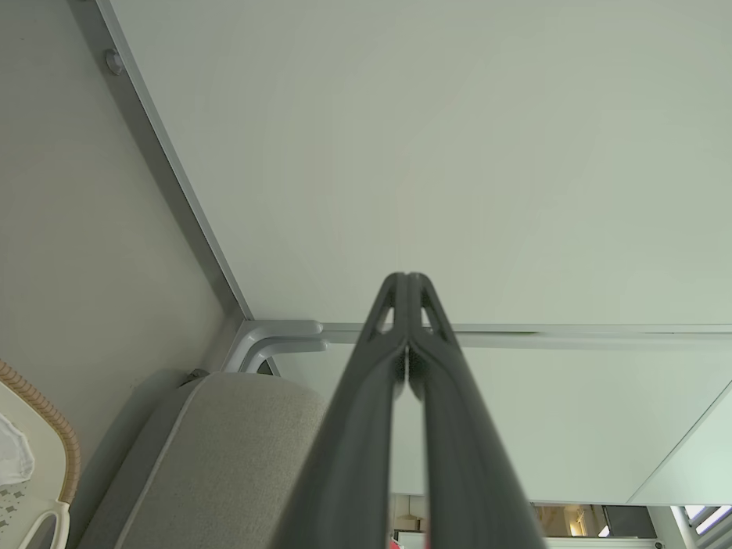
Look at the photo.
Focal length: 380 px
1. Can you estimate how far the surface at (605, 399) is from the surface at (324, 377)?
Roughly 76.4 centimetres in a straight line.
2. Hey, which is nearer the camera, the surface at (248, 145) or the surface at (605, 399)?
Going with the surface at (248, 145).
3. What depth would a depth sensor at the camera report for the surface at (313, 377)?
The depth is 104.4 centimetres.
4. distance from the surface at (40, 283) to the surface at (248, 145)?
About 36.3 centimetres apart.
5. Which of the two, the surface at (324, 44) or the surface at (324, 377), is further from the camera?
The surface at (324, 377) lies farther out.
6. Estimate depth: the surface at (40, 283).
It's 54.8 centimetres away.
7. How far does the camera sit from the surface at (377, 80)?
Maybe 57.5 centimetres.
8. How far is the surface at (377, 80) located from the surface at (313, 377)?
Best guess: 75.5 centimetres.
